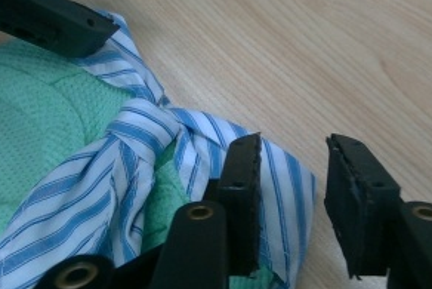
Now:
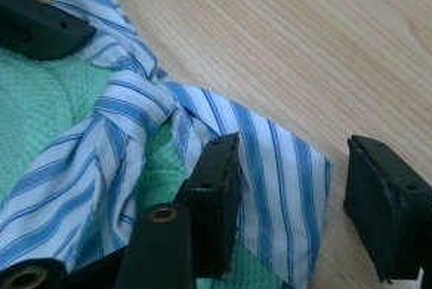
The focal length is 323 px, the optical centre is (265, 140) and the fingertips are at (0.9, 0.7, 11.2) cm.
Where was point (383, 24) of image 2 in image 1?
[358, 61]
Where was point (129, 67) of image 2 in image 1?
[143, 96]
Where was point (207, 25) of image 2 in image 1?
[203, 59]
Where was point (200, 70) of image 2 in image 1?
[195, 98]
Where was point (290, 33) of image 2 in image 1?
[276, 67]
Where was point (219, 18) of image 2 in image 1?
[214, 52]
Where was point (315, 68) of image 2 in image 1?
[298, 99]
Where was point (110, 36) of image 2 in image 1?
[127, 61]
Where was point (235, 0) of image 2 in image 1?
[229, 37]
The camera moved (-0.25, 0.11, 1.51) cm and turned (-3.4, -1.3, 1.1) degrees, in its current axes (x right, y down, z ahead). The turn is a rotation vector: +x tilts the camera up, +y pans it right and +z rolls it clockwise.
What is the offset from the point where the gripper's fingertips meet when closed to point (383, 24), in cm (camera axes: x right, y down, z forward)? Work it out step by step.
Same point in image 1: (358, 61)
Lens distortion: small
Without the rotation = (358, 61) rotated by (3.4, 1.3, -1.1) degrees = (366, 38)
Parallax in x = 366 − 383 = -17 px
Pixels from centre = 366 − 265 = 101 px
Depth = (focal length × move right − pixels from centre × move ahead) / parallax = (323 × (-0.25) − 101 × 1.51) / (-17) = (-80.75 − 152.51) / (-17) = -233.26 / (-17) = 13.7 cm
Right of the camera = (x − centre x) × depth / focal length = (383 − 265) × 13.7 / 323 = 5.0 cm
Down from the camera = (y − centre y) × depth / focal length = (24 − 140) × 13.7 / 323 = -4.9 cm
From the fingertips = (right, down, depth) − fingertips = (5.0, -4.9, 13.7) − (0.9, 0.7, 11.2) = (4.1, -5.6, 2.5) cm
Would closing now pinch that exact spot? no
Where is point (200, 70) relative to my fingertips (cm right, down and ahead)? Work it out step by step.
Same point in image 1: (195, 98)
Lens distortion: small
Without the rotation = (195, 98) rotated by (3.4, 1.3, -1.1) degrees = (201, 80)
Parallax in y = 80 − 70 = 10 px
Pixels from centre = 80 − 140 = -60 px
Depth = (focal length × move down − pixels from centre × move ahead) / parallax = (323 × 0.11 − (-60) × 1.51) / 10 = (35.53 − (-90.6)) / 10 = 126.13 / 10 = 12.6 cm
Right of the camera = (x − centre x) × depth / focal length = (200 − 265) × 12.6 / 323 = -2.5 cm
Down from the camera = (y − centre y) × depth / focal length = (70 − 140) × 12.6 / 323 = -2.7 cm
From the fingertips = (right, down, depth) − fingertips = (-2.5, -2.7, 12.6) − (0.9, 0.7, 11.2) = (-3.4, -3.4, 1.4) cm
Would closing now pinch that exact spot? no
